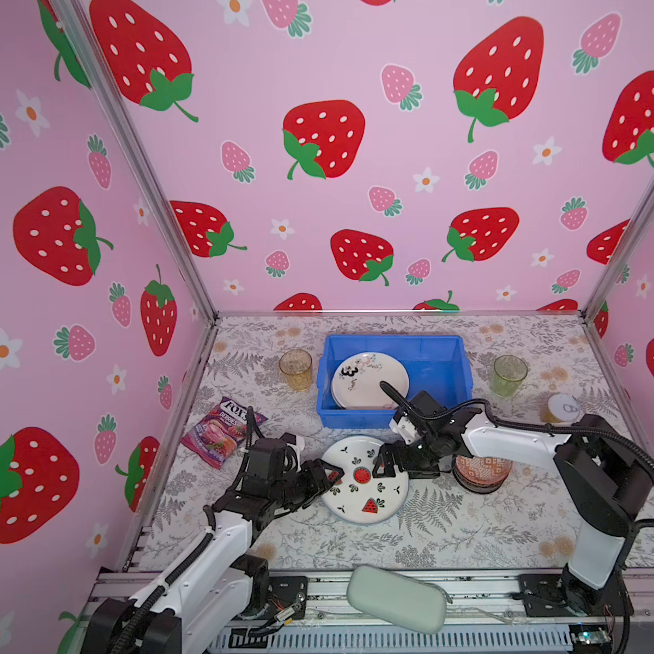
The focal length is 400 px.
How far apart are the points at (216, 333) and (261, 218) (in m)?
0.383
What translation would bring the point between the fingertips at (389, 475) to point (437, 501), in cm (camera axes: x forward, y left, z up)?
0.1, -10.6, -5.8
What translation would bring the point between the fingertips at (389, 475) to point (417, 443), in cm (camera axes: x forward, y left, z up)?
-8.4, -5.2, 8.9
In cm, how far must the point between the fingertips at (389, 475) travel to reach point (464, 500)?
17.3
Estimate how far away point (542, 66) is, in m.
0.781
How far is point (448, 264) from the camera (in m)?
1.143
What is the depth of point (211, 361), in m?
1.127
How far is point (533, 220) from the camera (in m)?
1.038
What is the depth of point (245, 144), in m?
0.889
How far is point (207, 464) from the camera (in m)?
0.929
